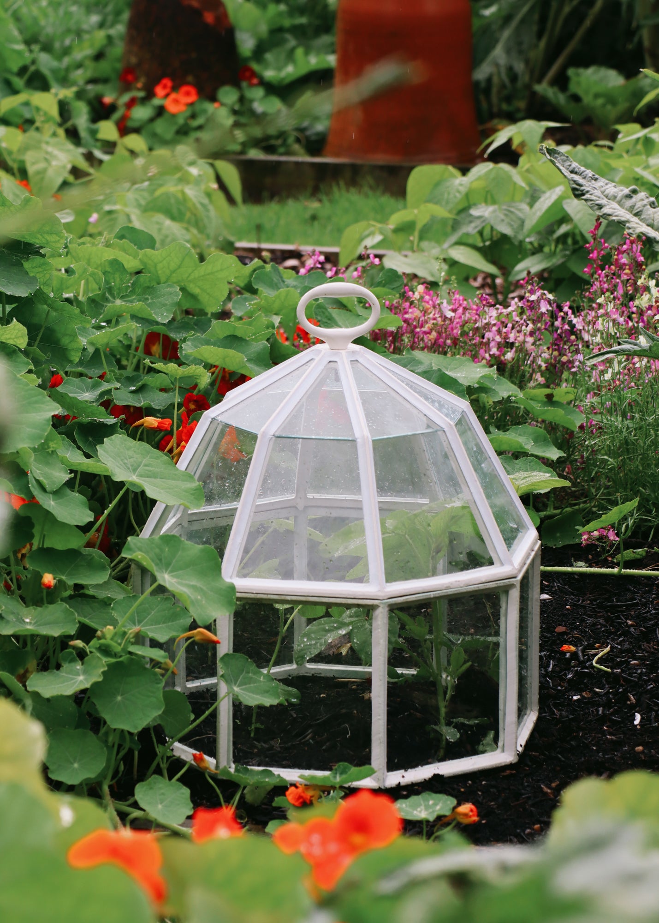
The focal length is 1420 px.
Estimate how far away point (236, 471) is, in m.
1.730
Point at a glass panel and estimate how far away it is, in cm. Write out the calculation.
Position in the image: (316, 707)
Edges: (282, 603), (306, 768)
Size in the image = √((306 − 282)² + (768 − 603)²) = 167 px
Real size ≈ 20.0 cm
Distance from the camera = focal length × real size / size in the image = 1420 × 20.0 / 167 = 170.1 cm
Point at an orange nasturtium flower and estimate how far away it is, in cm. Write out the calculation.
Position in the image: (341, 835)
Edges: (289, 854), (397, 810)
Size in the image = √((397 − 289)² + (854 − 810)²) = 117 px
Real size ≈ 8.0 cm
Distance from the camera = focal length × real size / size in the image = 1420 × 8.0 / 117 = 97.1 cm
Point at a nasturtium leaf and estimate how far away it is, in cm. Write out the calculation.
Position in the image: (186, 573)
Edges: (131, 536), (234, 608)
Size in the image = √((234 − 131)² + (608 − 536)²) = 126 px
Real size ≈ 13.6 cm
Distance from the camera = focal length × real size / size in the image = 1420 × 13.6 / 126 = 153.3 cm
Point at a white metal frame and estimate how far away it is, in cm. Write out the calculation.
Position in the image: (375, 585)
Edges: (301, 301), (471, 770)
Size in the image = √((471 − 301)² + (770 − 301)²) = 499 px
Real size ≈ 58.4 cm
Distance from the camera = focal length × real size / size in the image = 1420 × 58.4 / 499 = 166.2 cm
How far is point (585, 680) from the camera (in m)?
1.862
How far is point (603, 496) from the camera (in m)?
2.274
